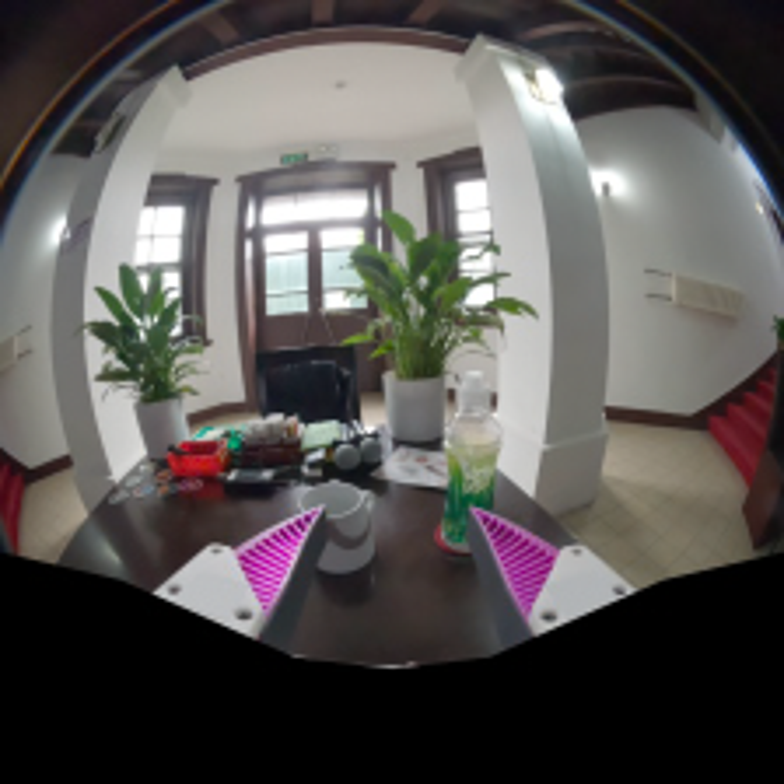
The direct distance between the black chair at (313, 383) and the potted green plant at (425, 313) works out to 59.1 cm.
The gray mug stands 9.1 cm high.
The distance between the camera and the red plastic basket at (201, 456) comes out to 55.1 cm.
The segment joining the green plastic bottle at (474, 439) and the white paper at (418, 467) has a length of 30.8 cm.
